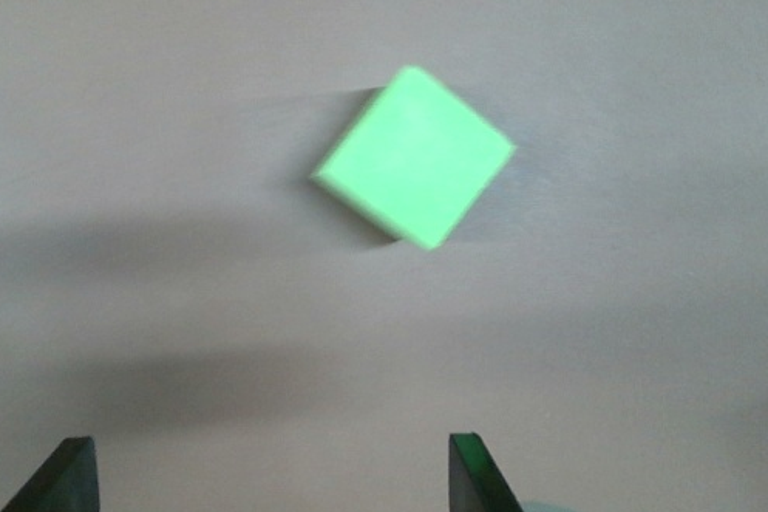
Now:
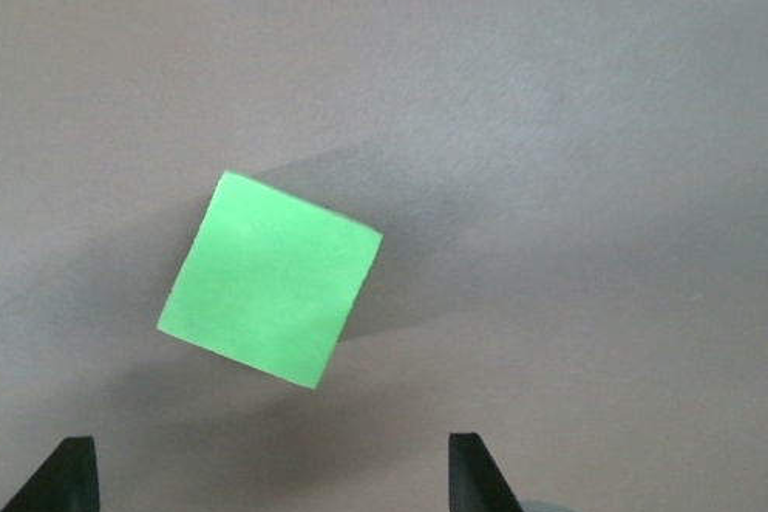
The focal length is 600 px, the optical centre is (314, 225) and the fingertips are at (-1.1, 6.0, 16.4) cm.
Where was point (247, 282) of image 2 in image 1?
[407, 154]
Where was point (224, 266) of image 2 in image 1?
[392, 137]
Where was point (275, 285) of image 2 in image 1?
[428, 161]
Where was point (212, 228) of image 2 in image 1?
[389, 105]
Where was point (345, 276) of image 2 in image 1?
[480, 168]
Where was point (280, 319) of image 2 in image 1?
[424, 189]
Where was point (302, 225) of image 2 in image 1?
[458, 122]
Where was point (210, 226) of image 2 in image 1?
[388, 103]
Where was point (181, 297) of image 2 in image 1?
[354, 152]
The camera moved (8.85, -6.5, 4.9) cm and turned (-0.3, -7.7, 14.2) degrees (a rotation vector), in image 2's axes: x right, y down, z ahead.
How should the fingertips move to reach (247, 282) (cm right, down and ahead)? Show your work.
In image 1: (407, 154)
Lens distortion: small
Without the rotation = (407, 154) rotated by (0.3, 7.7, -14.2) degrees = (470, 117)
Parallax in x = 470 − 247 = 223 px
Pixels from centre = 470 − 314 = 156 px
Depth = (focal length × move right − pixels from centre × move ahead) / parallax = (600 × 8.85 − 156 × 4.9) / 223 = (5310 − 764.4) / 223 = 4545.6 / 223 = 20.4 cm
Right of the camera = (x − centre x) × depth / focal length = (247 − 314) × 20.4 / 600 = -2.3 cm
Down from the camera = (y − centre y) × depth / focal length = (282 − 225) × 20.4 / 600 = 1.9 cm
From the fingertips = (right, down, depth) − fingertips = (-2.3, 1.9, 20.4) − (-1.1, 6.0, 16.4) = (-1.2, -4.1, 4.0) cm
Would the fingertips close on that exact spot? no
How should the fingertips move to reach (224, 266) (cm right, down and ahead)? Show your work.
In image 1: (392, 137)
Lens distortion: small
Without the rotation = (392, 137) rotated by (0.3, 7.7, -14.2) degrees = (450, 105)
Parallax in x = 450 − 224 = 226 px
Pixels from centre = 450 − 314 = 136 px
Depth = (focal length × move right − pixels from centre × move ahead) / parallax = (600 × 8.85 − 136 × 4.9) / 226 = (5310 − 666.4) / 226 = 4643.6 / 226 = 20.5 cm
Right of the camera = (x − centre x) × depth / focal length = (224 − 314) × 20.5 / 600 = -3.1 cm
Down from the camera = (y − centre y) × depth / focal length = (266 − 225) × 20.5 / 600 = 1.4 cm
From the fingertips = (right, down, depth) − fingertips = (-3.1, 1.4, 20.5) − (-1.1, 6.0, 16.4) = (-2.0, -4.6, 4.1) cm
Would the fingertips close on that exact spot? no
